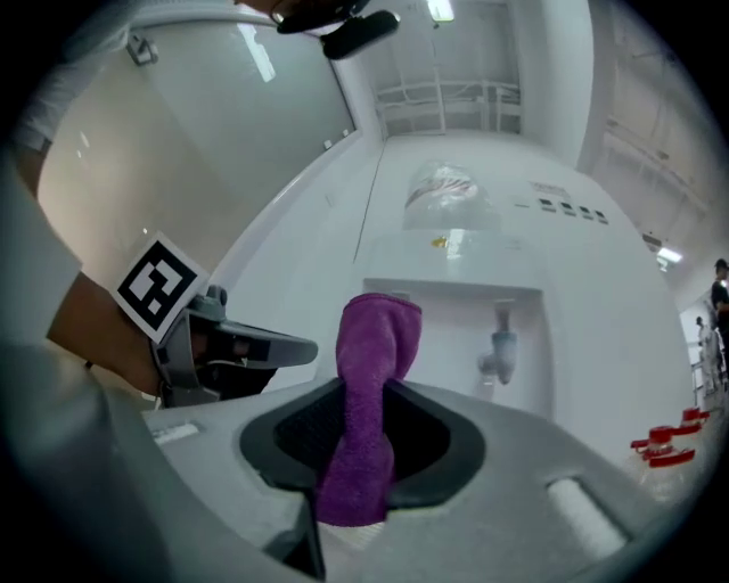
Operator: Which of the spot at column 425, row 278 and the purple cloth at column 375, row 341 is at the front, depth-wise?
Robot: purple cloth at column 375, row 341
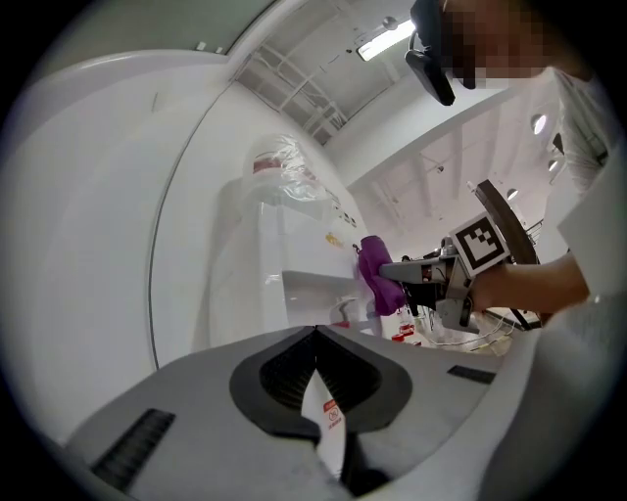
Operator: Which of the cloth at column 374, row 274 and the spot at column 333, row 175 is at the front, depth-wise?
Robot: cloth at column 374, row 274
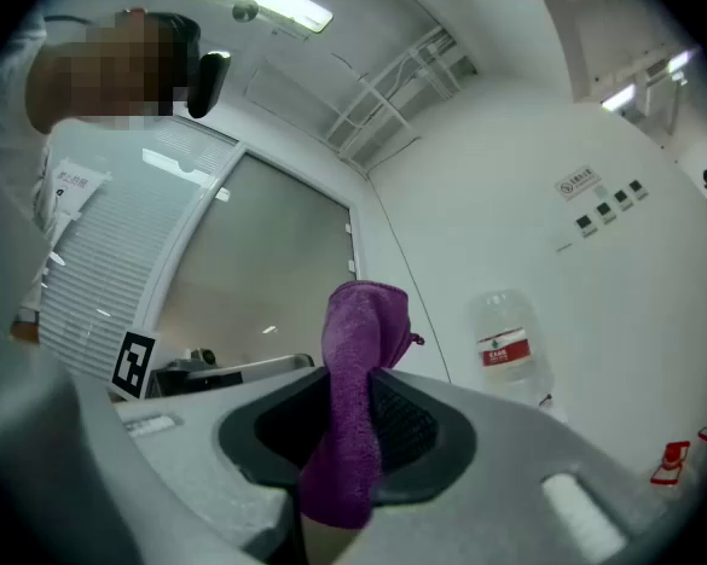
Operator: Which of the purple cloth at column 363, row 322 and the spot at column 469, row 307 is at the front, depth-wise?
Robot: purple cloth at column 363, row 322
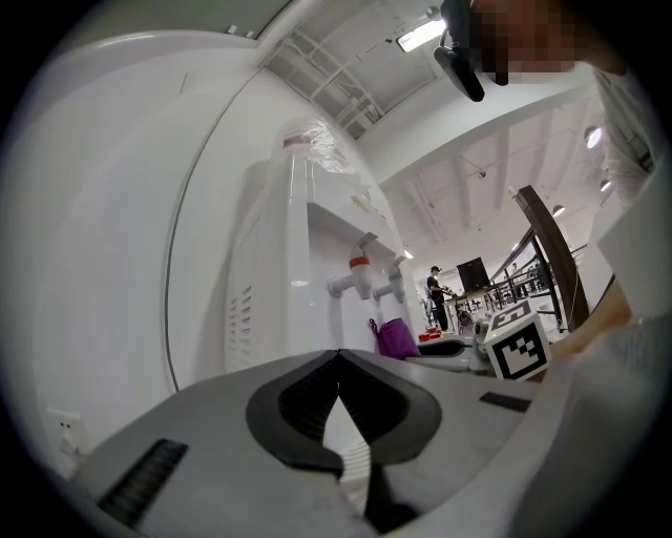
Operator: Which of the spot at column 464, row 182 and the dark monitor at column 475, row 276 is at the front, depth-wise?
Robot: dark monitor at column 475, row 276
